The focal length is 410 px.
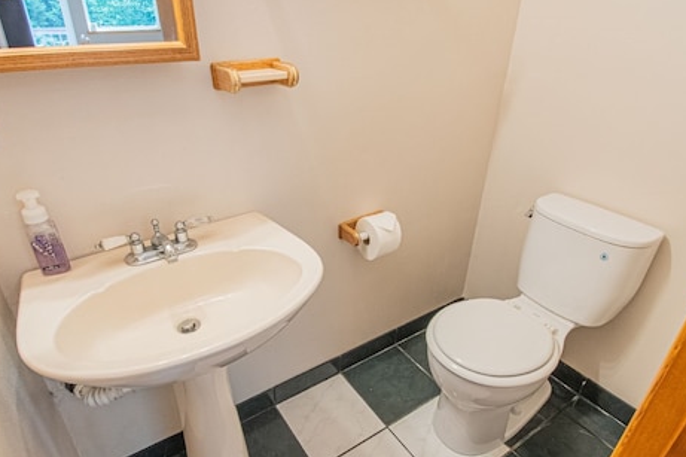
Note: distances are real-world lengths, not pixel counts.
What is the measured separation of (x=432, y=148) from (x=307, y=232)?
575 millimetres

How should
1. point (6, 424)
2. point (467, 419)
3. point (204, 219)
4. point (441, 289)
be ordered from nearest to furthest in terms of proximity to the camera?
point (6, 424) < point (204, 219) < point (467, 419) < point (441, 289)

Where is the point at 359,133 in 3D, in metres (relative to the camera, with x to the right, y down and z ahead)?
(0.05, -0.30, 1.34)

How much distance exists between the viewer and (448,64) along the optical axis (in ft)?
4.75

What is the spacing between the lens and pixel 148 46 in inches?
33.4

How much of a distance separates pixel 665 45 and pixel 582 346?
3.41 ft

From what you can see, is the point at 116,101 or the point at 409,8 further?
the point at 409,8

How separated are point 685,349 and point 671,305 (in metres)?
1.19

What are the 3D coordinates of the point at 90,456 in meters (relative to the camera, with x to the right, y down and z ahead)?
(-0.76, 0.68, 1.17)

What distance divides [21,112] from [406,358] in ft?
5.22

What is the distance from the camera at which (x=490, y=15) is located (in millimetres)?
1473

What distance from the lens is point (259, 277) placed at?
3.44 feet

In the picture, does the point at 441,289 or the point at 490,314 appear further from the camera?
the point at 441,289

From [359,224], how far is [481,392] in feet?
2.09

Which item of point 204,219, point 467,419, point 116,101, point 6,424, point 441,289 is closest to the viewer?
point 6,424

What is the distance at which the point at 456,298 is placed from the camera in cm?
208

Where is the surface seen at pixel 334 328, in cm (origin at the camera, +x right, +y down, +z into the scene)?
(-4, 40, 161)

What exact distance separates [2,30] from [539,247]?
1.54 m

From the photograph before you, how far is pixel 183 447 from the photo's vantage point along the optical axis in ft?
4.48

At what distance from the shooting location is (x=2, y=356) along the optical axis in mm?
792

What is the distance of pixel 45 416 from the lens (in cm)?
94

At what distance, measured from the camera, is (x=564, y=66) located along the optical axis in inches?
57.2

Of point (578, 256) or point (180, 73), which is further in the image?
point (578, 256)
